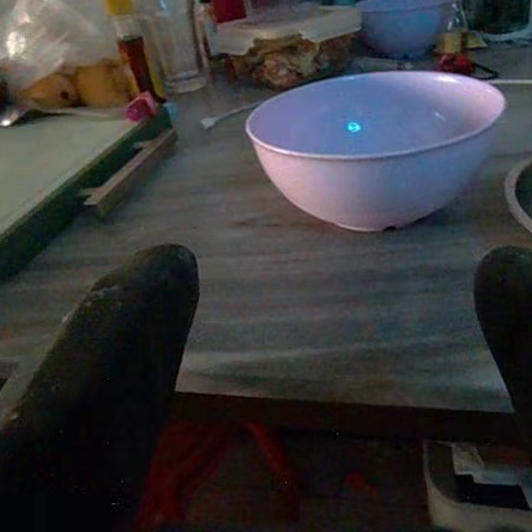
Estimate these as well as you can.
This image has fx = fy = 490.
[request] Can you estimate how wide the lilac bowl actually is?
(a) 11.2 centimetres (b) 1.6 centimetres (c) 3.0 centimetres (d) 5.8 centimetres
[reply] (a) 11.2 centimetres
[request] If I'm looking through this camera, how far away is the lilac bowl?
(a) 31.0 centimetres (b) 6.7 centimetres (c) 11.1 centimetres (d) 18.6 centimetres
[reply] (a) 31.0 centimetres
